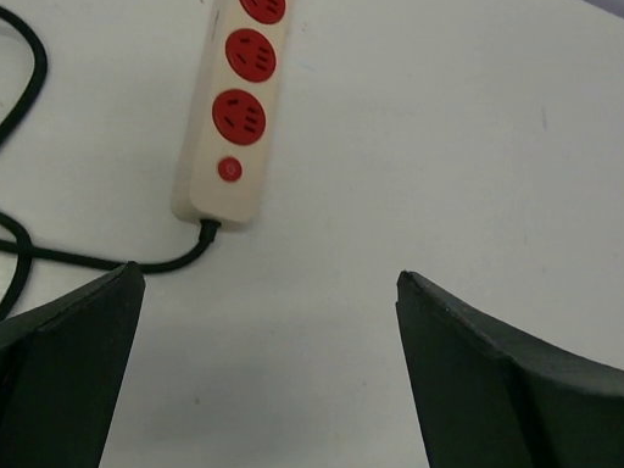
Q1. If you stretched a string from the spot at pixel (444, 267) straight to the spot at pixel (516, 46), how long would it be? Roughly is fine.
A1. About 0.26 m

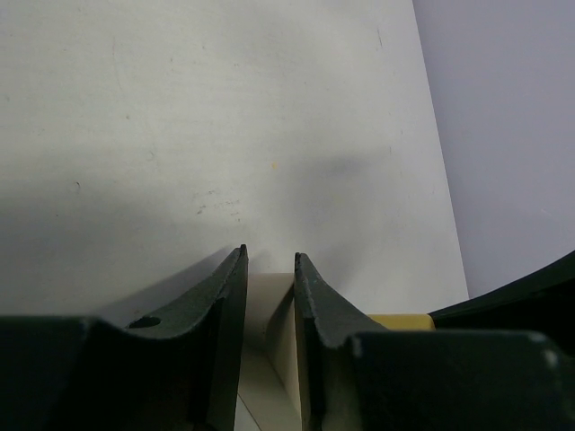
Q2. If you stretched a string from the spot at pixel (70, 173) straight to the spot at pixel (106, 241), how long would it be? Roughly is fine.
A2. About 0.02 m

